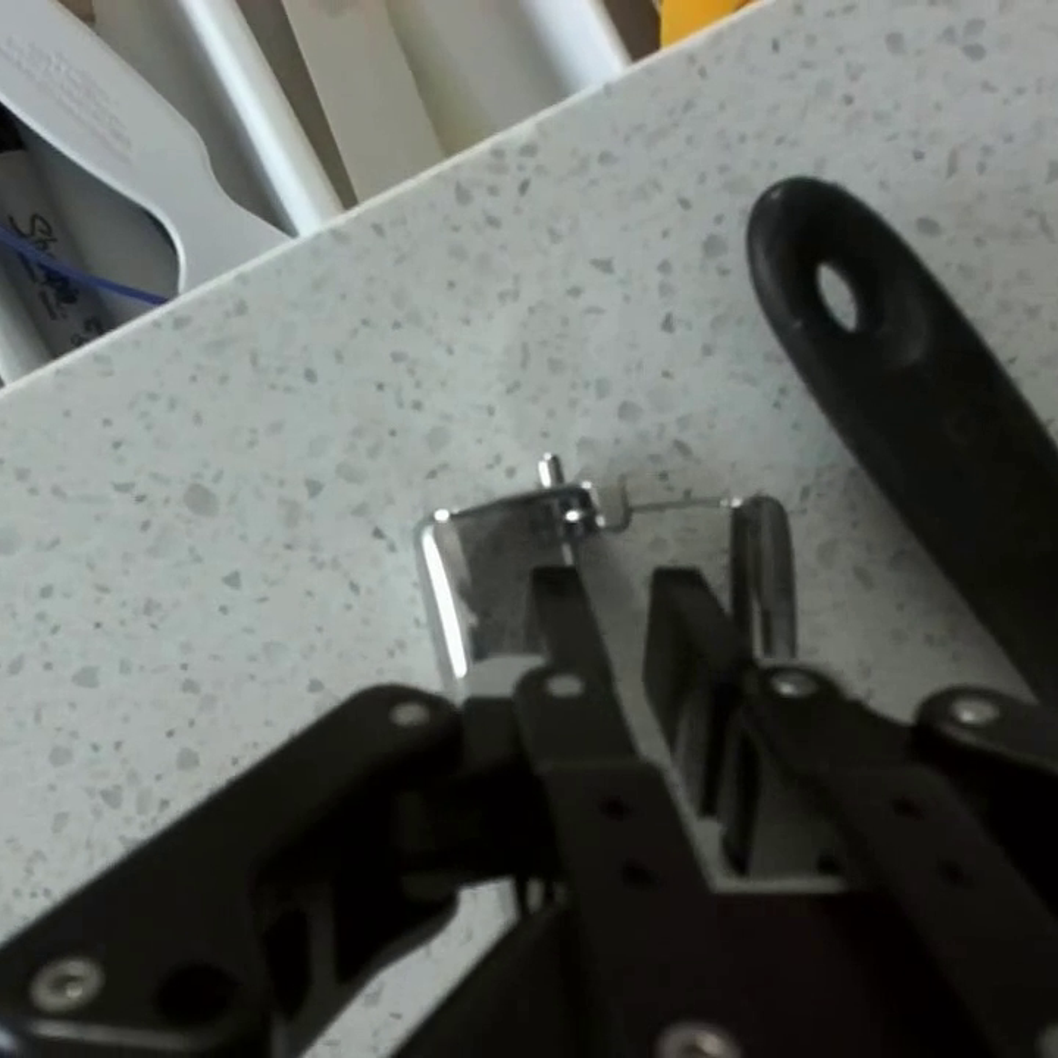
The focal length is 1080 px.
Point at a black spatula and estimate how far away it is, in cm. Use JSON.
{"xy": [969, 469], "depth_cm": 17.4}
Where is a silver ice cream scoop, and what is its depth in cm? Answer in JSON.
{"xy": [575, 512], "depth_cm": 18.1}
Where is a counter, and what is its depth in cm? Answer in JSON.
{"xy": [59, 707], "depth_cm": 17.8}
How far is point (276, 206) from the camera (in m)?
0.304
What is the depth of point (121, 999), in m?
0.082
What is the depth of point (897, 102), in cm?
19.3
